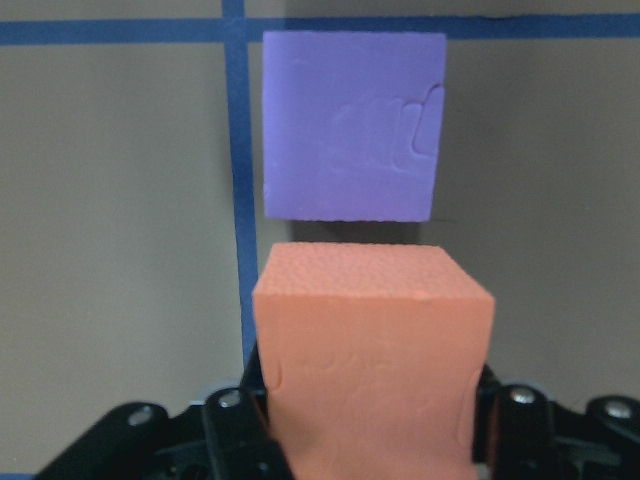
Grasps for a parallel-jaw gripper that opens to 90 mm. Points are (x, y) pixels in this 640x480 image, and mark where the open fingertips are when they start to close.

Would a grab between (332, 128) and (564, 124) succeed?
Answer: No

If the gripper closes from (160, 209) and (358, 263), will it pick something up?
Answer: No

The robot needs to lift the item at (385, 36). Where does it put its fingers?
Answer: [[244, 126], [451, 129]]

